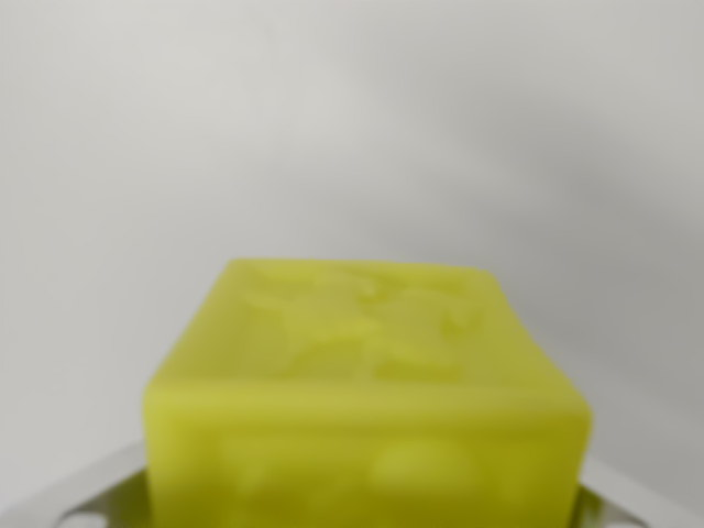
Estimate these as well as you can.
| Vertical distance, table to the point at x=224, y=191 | 0.0 inches |
